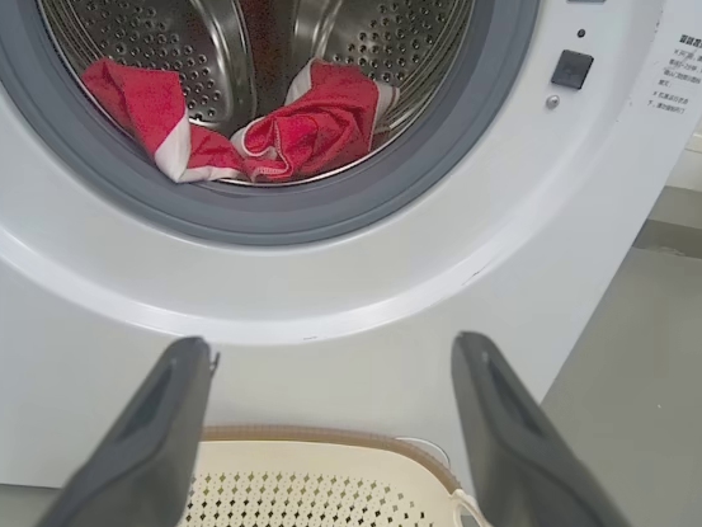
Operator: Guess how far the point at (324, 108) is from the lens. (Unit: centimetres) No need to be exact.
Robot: 51
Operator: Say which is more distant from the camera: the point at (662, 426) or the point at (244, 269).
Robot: point at (662, 426)
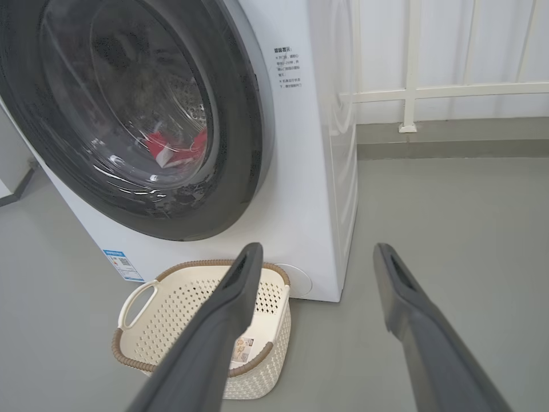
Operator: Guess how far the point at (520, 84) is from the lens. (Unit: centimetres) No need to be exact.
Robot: 101
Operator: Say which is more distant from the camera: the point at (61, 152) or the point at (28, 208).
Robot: point at (28, 208)
